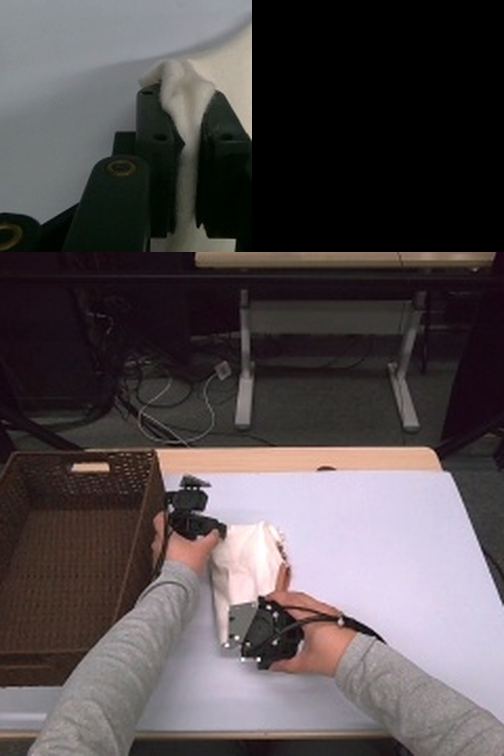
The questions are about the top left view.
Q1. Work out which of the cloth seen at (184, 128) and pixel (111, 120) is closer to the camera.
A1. the cloth seen at (184, 128)

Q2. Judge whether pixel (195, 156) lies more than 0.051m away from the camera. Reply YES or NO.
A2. YES

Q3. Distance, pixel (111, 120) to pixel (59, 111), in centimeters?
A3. approximately 1.9cm

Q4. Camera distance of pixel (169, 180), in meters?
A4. approximately 0.081m

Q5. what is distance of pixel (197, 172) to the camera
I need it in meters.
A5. approximately 0.089m

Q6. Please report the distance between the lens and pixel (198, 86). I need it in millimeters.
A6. approximately 101mm

